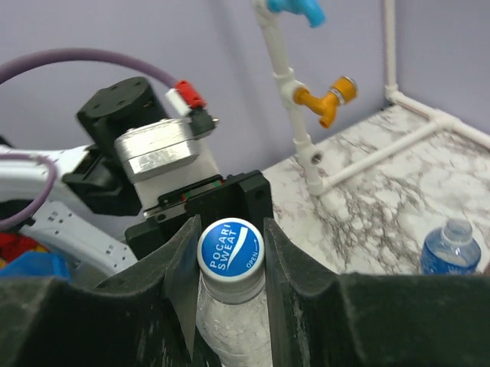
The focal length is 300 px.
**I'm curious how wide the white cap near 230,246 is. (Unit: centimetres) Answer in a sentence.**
The white cap near 230,246 has a width of 2.8 centimetres.

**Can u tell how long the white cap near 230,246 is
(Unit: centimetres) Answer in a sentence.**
At full length, the white cap near 230,246 measures close to 3.9 centimetres.

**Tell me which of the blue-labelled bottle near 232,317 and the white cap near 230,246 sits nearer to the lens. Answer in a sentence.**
Between the blue-labelled bottle near 232,317 and the white cap near 230,246, the one closer to the camera is the white cap.

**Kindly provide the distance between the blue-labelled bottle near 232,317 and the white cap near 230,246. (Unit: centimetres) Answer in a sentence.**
As the crow flies, the blue-labelled bottle near 232,317 to the white cap near 230,246 is 5.2 centimetres.

